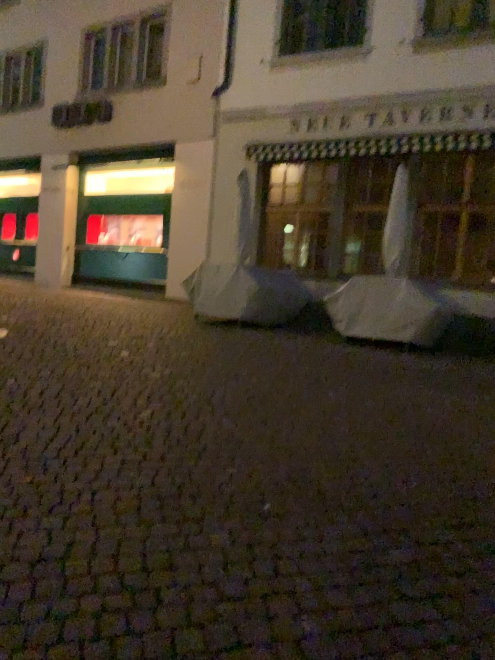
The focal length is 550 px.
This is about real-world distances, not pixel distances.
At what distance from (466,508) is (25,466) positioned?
7.51ft

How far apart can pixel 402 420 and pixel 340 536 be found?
160 cm

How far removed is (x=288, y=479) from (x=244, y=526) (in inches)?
22.1

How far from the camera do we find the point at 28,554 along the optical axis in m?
2.14

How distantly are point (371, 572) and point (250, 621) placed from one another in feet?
1.99

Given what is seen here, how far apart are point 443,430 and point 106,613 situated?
8.90 feet

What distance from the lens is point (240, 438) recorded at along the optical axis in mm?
3453

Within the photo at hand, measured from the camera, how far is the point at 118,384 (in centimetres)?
441

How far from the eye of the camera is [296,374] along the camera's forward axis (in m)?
4.62

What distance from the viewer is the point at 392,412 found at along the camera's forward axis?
4016mm

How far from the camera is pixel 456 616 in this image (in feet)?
6.31

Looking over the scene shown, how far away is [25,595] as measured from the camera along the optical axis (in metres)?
1.90

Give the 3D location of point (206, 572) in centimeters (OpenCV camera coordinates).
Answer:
(-16, 98, 215)

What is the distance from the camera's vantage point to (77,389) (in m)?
4.29

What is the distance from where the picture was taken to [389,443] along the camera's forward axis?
3.56 metres

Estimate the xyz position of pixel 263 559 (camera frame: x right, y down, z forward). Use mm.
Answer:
(68, 976, 2264)

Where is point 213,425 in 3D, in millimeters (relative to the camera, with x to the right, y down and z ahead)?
(-214, 674, 3607)
